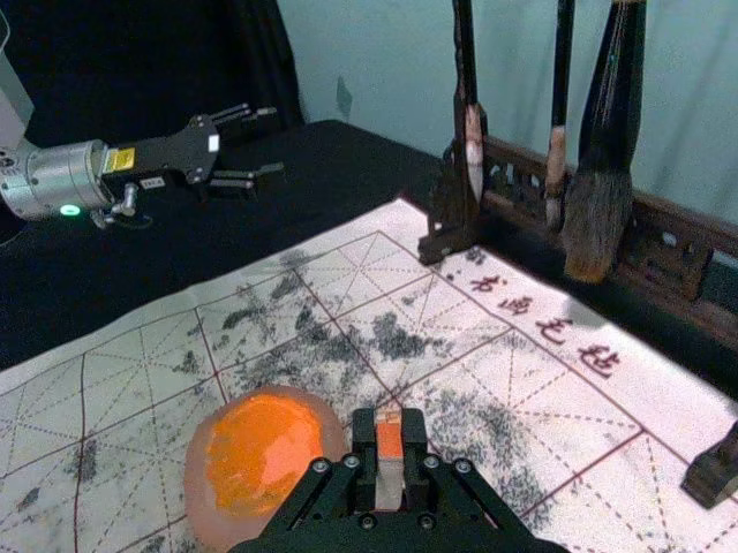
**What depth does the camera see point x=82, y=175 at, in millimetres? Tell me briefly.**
The z-distance from the camera to point x=82, y=175 is 357 mm.

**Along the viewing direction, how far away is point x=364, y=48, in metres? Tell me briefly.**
Seen from the camera, point x=364, y=48 lies at a depth of 0.666 m.

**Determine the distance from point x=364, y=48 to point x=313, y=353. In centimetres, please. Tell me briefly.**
Point x=364, y=48 and point x=313, y=353 are 51.2 cm apart.

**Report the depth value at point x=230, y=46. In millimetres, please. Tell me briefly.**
The distance between the lens and point x=230, y=46 is 884 mm.

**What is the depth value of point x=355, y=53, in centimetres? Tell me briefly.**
Seen from the camera, point x=355, y=53 lies at a depth of 69.3 cm.

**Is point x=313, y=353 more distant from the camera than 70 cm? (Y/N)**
N.

